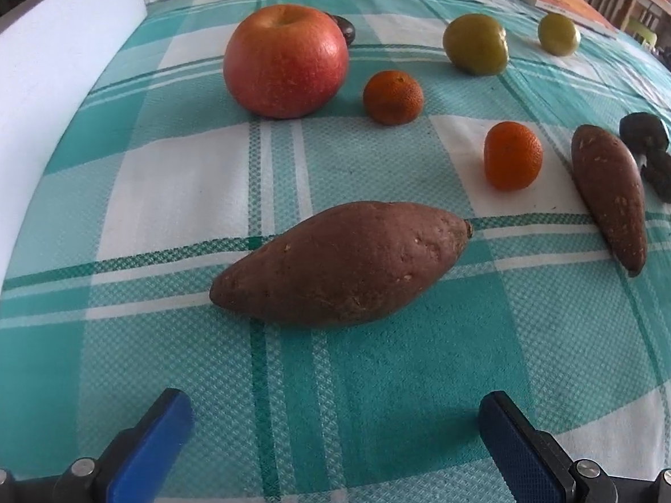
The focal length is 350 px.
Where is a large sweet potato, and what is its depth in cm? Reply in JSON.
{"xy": [343, 263], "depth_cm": 9.9}
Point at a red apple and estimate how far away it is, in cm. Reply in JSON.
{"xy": [284, 60], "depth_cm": 13.3}
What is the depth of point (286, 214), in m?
0.14
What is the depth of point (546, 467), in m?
0.07
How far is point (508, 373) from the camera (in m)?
0.12
